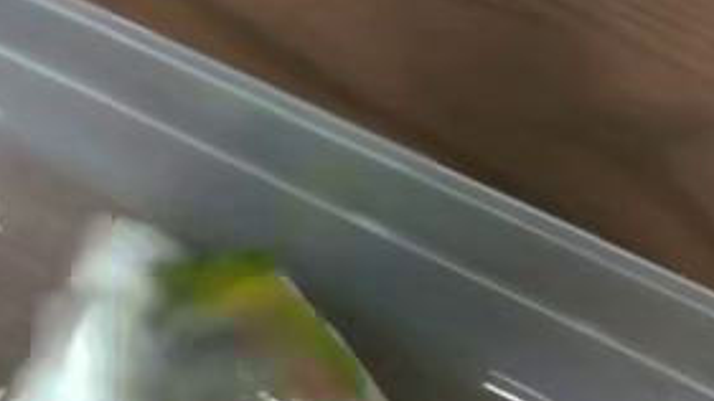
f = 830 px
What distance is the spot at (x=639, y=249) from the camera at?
28.8 cm
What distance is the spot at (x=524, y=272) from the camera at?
19.8 cm
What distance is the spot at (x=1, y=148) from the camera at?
27.1 cm
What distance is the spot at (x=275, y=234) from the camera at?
23.9 cm
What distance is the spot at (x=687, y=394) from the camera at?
20.1 cm
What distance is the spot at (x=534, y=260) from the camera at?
19.2 cm
